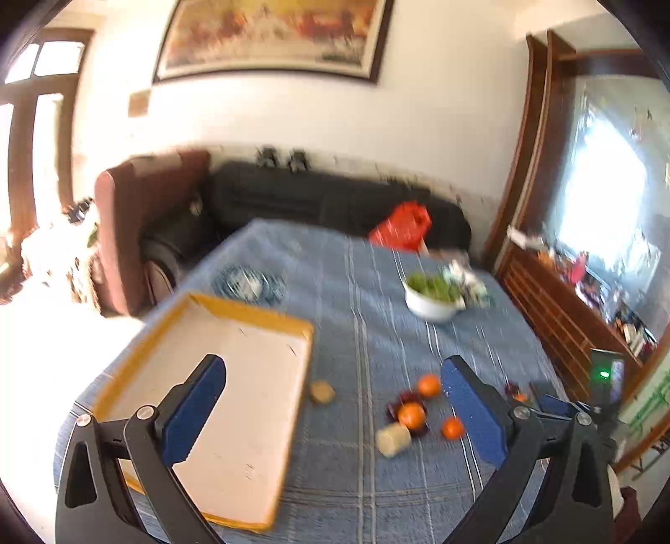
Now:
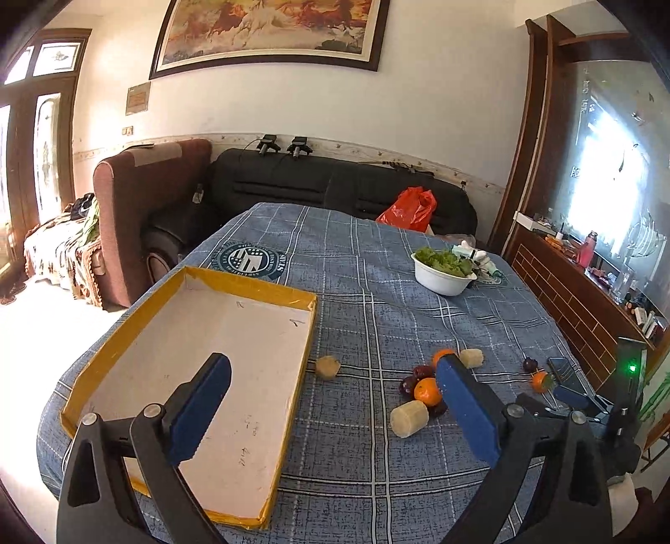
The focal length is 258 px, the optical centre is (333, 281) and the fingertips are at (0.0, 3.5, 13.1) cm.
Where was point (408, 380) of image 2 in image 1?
[393, 405]
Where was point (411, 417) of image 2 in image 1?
[395, 439]
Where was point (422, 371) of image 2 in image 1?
[407, 396]
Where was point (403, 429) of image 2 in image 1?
[387, 449]
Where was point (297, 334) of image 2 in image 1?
[294, 359]
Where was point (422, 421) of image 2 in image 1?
[405, 442]
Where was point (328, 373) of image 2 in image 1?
[321, 397]
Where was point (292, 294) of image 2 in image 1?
[289, 320]
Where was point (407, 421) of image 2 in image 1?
[391, 443]
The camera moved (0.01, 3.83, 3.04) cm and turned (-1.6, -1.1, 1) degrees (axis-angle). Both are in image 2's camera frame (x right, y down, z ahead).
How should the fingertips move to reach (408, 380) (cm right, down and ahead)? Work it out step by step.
Same point in image 1: (393, 405)
Lens distortion: too large to triangulate
Depth ≈ 29.5 cm
Right of the camera ≈ 9.3 cm
Down from the camera ≈ 12.3 cm
From the fingertips = (right, down, depth) - fingertips = (9.3, 12.3, 29.5) - (0.0, 3.5, 13.1) = (9.3, 8.8, 16.4) cm
Between the fingers? no
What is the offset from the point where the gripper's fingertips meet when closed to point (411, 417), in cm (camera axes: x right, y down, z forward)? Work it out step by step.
Same point in image 1: (395, 439)
Lens distortion: too large to triangulate
Depth ≈ 23.4 cm
Right of the camera ≈ 8.2 cm
Down from the camera ≈ 14.3 cm
From the fingertips = (right, down, depth) - fingertips = (8.2, 14.3, 23.4) - (0.0, 3.5, 13.1) = (8.2, 10.8, 10.3) cm
Between the fingers? no
